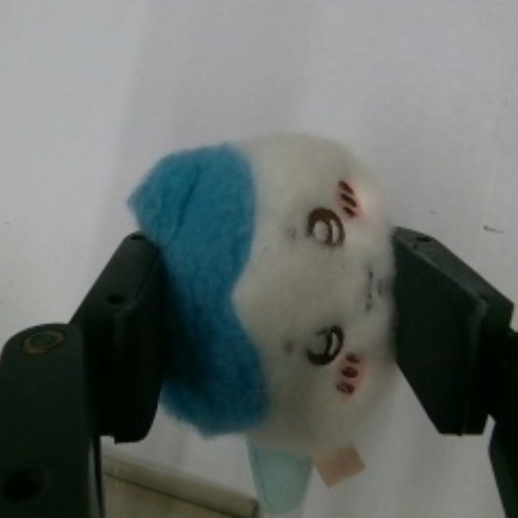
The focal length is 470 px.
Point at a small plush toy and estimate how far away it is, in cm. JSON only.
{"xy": [275, 314], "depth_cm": 7.1}
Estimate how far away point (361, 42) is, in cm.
16.6
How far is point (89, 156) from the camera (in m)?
0.185
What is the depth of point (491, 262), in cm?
15.1
